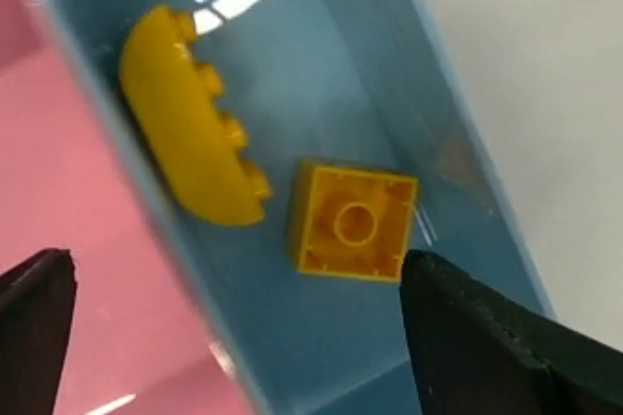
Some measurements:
From where the picture was taken, the small orange lego at (348,213) is about 8.5 inches away.
The side-to-side move that centers the gripper on the small orange lego at (348,213) is 1.3 inches right.
